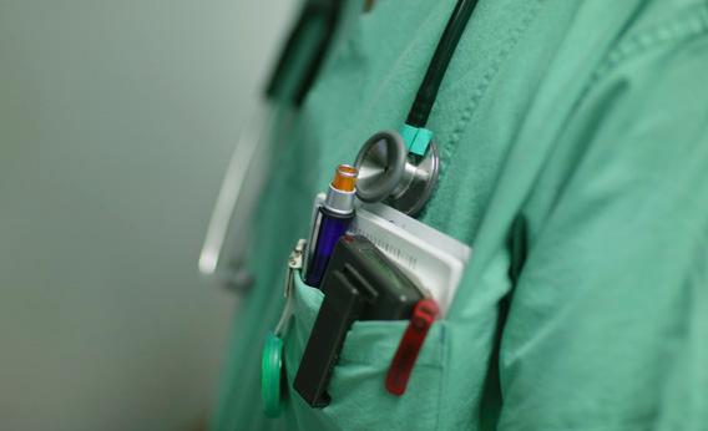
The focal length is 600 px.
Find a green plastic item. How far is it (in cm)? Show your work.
Location: (272, 375)
Edge pixels: (271, 416), (272, 333)
Size in the image = √((272 − 271)² + (416 − 333)²) = 83 px
Actual size ≈ 4.3 cm
Distance from the camera = focal length × actual size / size in the image = 600 × 4.3 / 83 = 31.1 cm
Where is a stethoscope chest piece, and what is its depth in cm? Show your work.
Location: (397, 172)
Edge pixels: (358, 155), (433, 189)
Size in the image = √((433 − 358)² + (189 − 155)²) = 82 px
Actual size ≈ 3.9 cm
Distance from the camera = focal length × actual size / size in the image = 600 × 3.9 / 82 = 28.5 cm
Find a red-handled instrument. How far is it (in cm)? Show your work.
Location: (410, 345)
Edge pixels: (392, 393), (430, 298)
Size in the image = √((430 − 392)² + (393 − 298)²) = 102 px
Actual size ≈ 4.1 cm
Distance from the camera = focal length × actual size / size in the image = 600 × 4.1 / 102 = 24.1 cm
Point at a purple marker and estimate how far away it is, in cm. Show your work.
Location: (330, 222)
Edge pixels: (309, 284), (350, 166)
Size in the image = √((350 − 309)² + (284 − 166)²) = 125 px
Actual size ≈ 5.8 cm
Distance from the camera = focal length × actual size / size in the image = 600 × 5.8 / 125 = 27.8 cm
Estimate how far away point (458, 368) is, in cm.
24.5
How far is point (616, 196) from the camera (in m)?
0.224
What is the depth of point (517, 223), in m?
0.258
